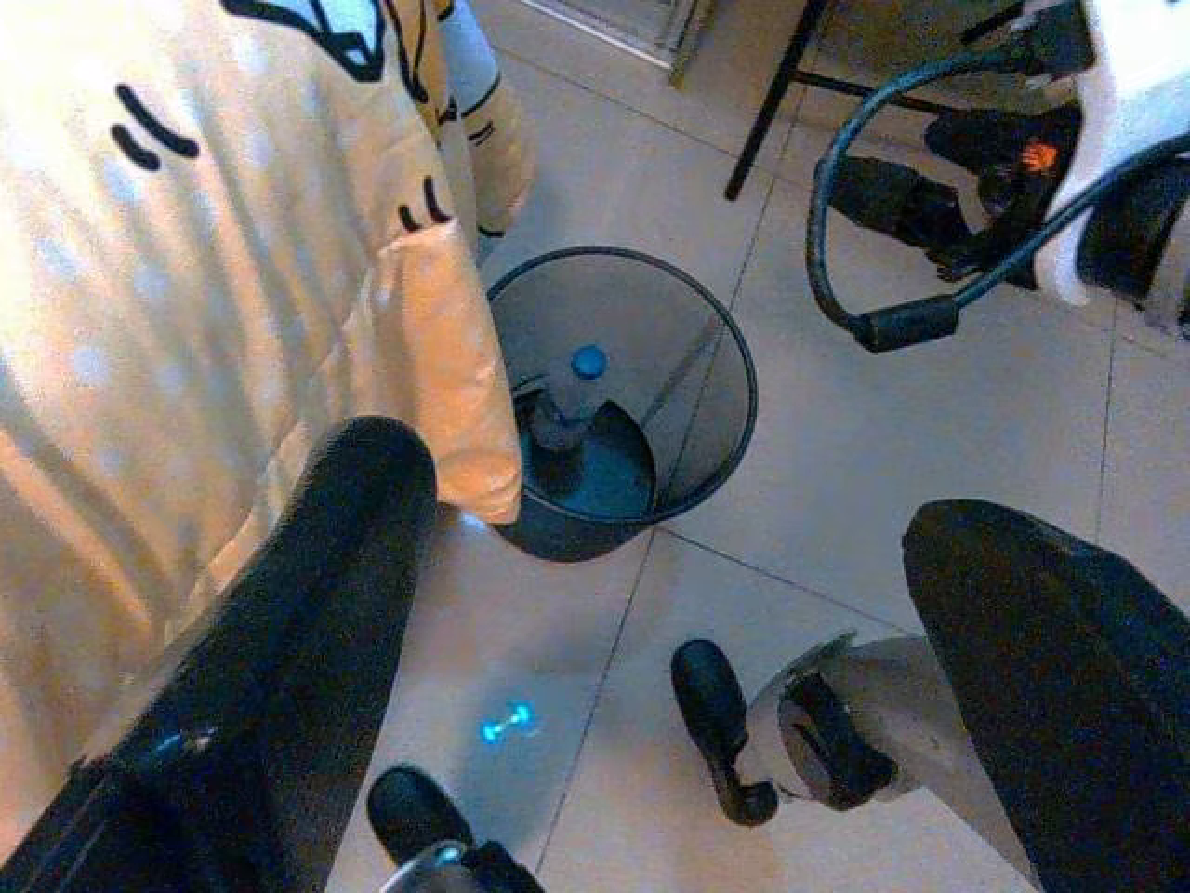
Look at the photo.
**Question:** Can you tell how far the bottle located at (571, 399) is from the camera?
**Answer:** 27.1 inches.

**Question:** Does the bottle located at (571, 399) surpass 1 inch in width?
**Answer:** Yes.

